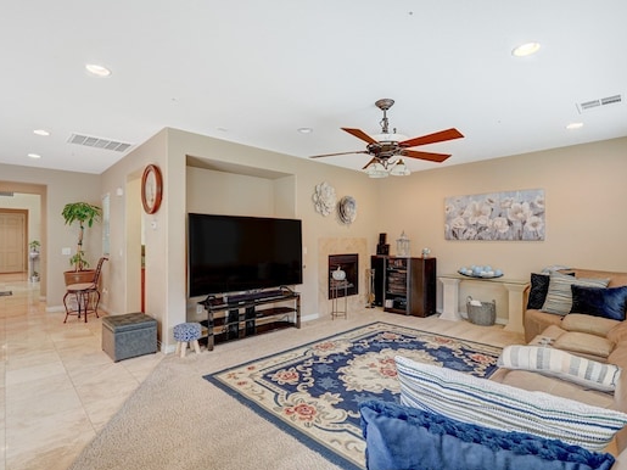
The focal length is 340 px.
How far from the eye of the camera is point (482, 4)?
6.33ft

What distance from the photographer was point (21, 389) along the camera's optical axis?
3045mm

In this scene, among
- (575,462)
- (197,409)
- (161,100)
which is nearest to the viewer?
(575,462)

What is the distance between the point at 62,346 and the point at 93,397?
1809 millimetres

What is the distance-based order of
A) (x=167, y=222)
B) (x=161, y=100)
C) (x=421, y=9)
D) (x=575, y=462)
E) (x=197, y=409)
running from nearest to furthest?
1. (x=575, y=462)
2. (x=421, y=9)
3. (x=197, y=409)
4. (x=161, y=100)
5. (x=167, y=222)

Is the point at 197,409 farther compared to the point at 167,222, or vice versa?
the point at 167,222

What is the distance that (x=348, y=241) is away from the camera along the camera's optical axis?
6.27m

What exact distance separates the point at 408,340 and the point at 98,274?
5.20m

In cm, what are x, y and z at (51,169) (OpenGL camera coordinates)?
(-472, 117, -628)

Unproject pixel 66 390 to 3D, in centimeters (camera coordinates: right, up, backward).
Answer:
(-217, -137, -303)

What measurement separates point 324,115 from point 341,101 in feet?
1.24

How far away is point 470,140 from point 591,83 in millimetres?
1669

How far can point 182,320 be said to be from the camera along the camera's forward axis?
4.11 meters

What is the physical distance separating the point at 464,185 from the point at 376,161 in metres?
2.92

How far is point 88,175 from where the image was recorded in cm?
669

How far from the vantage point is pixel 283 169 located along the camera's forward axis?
5.21m

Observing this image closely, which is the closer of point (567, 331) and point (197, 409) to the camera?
point (197, 409)

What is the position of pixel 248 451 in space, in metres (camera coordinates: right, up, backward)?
(-0.41, -1.37, -2.16)

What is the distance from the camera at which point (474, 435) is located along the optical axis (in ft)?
2.76

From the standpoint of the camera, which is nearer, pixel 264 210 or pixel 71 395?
pixel 71 395

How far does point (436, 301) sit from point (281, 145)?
12.6 feet

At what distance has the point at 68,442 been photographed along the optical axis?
2272 millimetres

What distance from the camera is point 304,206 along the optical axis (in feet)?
18.1
